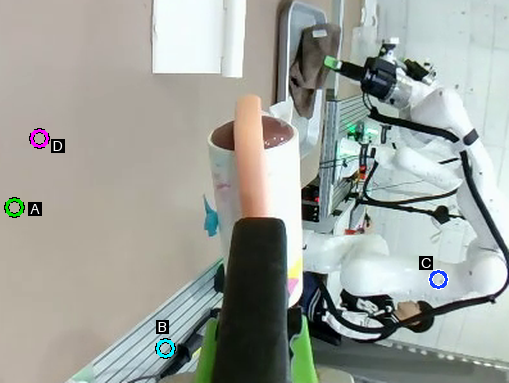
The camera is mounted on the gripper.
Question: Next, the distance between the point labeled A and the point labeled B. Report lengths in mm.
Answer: roughly 681 millimeters

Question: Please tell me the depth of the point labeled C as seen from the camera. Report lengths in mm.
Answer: roughly 1051 millimeters

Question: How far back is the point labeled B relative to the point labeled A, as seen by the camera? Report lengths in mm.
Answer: roughly 593 millimeters

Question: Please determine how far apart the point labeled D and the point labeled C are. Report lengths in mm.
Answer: roughly 950 millimeters

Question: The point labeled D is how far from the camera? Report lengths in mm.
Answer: roughly 400 millimeters

